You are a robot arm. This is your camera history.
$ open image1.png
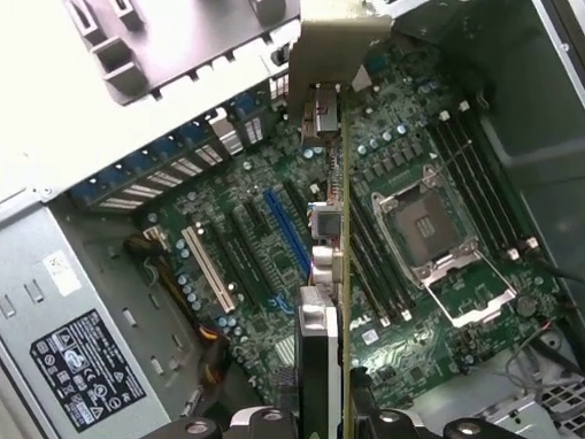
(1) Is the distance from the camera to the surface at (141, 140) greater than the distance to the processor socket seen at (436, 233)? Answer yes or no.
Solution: No.
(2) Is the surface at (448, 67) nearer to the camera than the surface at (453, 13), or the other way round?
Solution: The surface at (453, 13).
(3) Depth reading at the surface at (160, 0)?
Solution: 0.443 m.
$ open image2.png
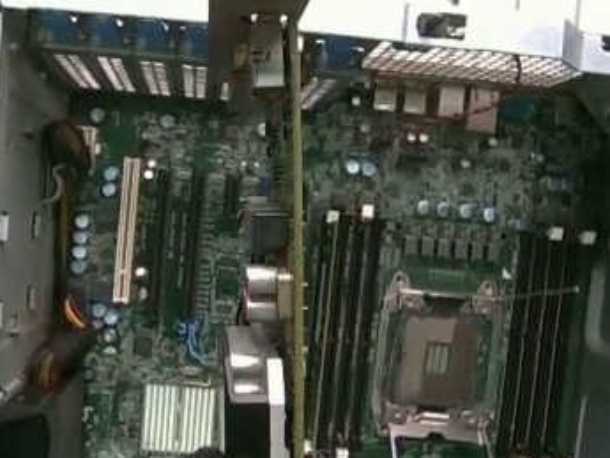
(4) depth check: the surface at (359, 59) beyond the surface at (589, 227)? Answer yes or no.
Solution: No.
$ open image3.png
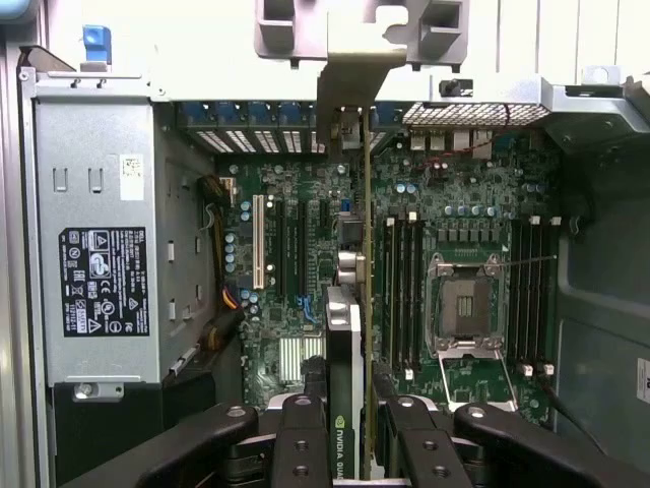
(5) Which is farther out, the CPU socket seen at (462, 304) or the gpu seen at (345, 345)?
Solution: The CPU socket.
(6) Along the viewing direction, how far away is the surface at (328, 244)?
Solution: 0.380 m.
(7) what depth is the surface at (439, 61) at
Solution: 0.392 m.
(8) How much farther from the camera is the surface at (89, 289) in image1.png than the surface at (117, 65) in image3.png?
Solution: 0.048 m.
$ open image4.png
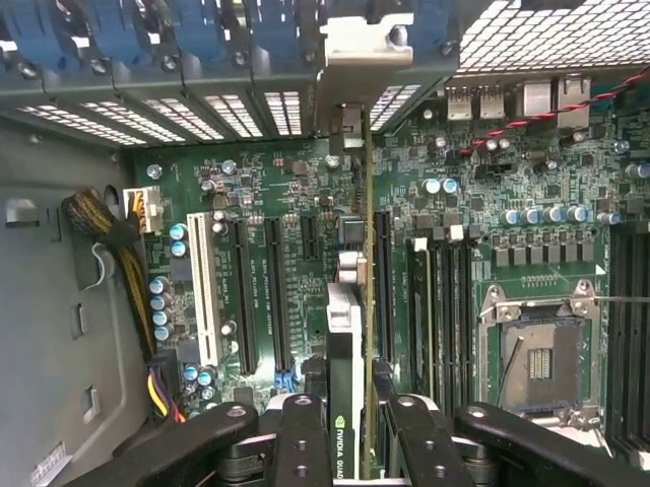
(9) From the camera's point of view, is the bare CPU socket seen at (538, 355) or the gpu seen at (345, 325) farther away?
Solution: The bare CPU socket.
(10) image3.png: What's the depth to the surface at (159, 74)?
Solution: 0.223 m.
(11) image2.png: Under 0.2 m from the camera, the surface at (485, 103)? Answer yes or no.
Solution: No.
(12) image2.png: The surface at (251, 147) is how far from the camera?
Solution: 0.426 m.
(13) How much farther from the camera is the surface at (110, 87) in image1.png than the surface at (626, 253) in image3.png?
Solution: 0.129 m.
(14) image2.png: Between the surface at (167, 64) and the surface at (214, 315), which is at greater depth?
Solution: The surface at (214, 315).
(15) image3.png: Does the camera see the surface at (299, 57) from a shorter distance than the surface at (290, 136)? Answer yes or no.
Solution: No.
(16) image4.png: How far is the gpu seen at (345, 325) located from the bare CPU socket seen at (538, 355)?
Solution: 0.174 m.
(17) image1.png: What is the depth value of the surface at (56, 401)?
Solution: 0.277 m.
